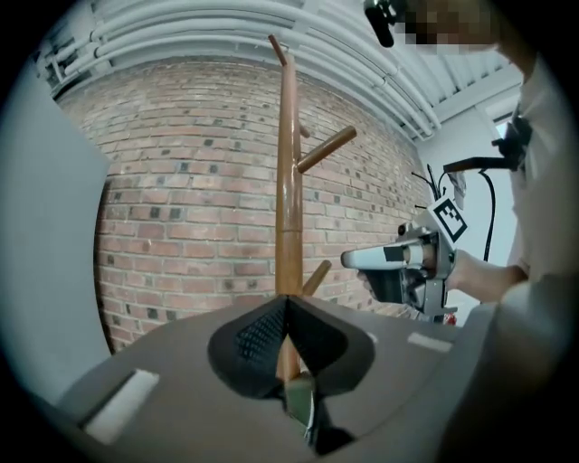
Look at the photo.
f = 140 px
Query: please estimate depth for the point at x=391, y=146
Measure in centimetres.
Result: 95.5 centimetres.
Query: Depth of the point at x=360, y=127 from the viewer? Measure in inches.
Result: 31.7 inches.
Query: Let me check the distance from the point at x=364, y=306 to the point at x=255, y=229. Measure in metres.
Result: 0.671 metres.
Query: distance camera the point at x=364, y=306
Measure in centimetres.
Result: 61.5 centimetres.
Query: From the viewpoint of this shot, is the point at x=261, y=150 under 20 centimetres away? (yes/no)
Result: No.
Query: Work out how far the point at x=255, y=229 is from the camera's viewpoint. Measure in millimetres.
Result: 472 millimetres.
